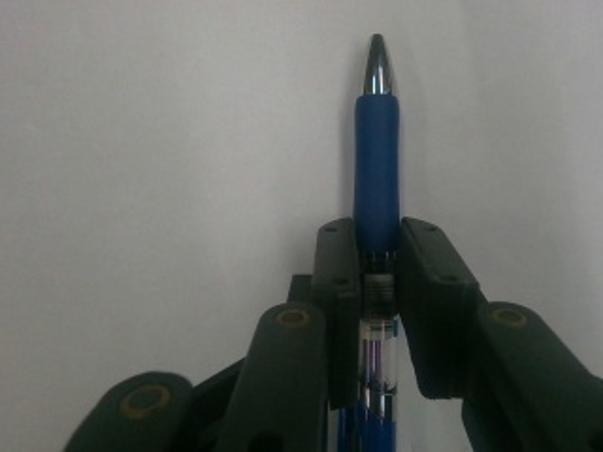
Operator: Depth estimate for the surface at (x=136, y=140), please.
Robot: 10.8 cm
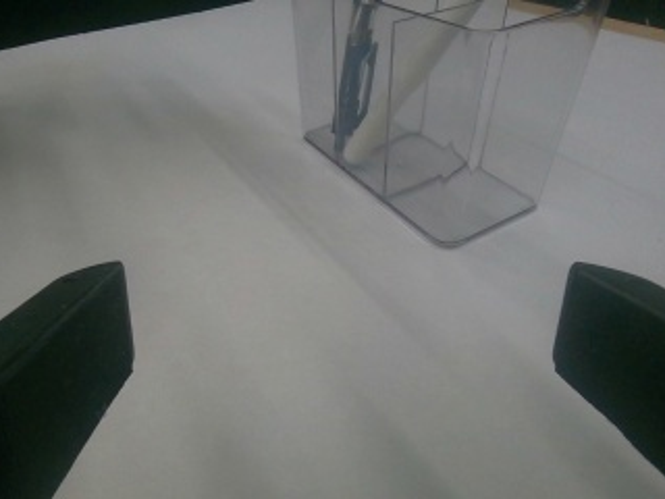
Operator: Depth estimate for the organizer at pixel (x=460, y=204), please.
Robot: 18.3 cm
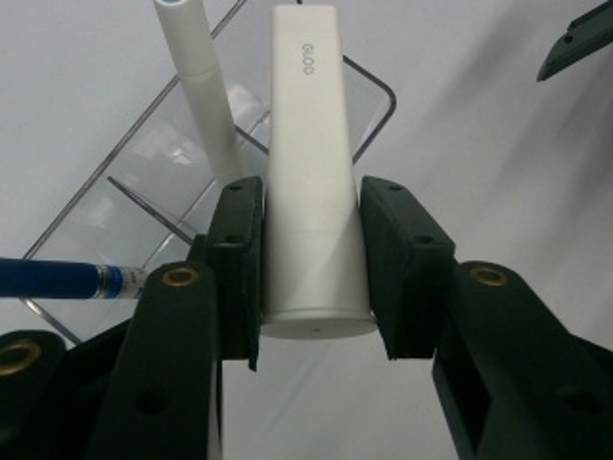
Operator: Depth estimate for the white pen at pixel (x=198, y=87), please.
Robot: 12.2 cm
